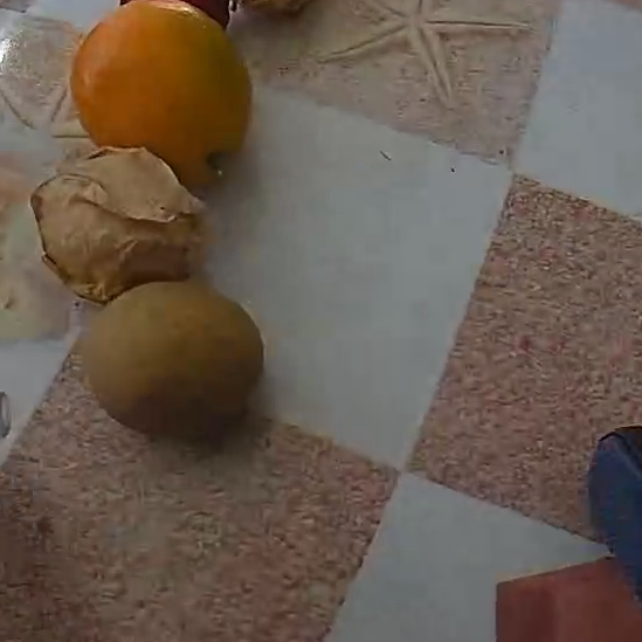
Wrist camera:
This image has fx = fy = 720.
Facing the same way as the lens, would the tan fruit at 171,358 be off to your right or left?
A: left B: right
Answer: A
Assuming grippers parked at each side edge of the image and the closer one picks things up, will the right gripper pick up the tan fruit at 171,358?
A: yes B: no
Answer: B
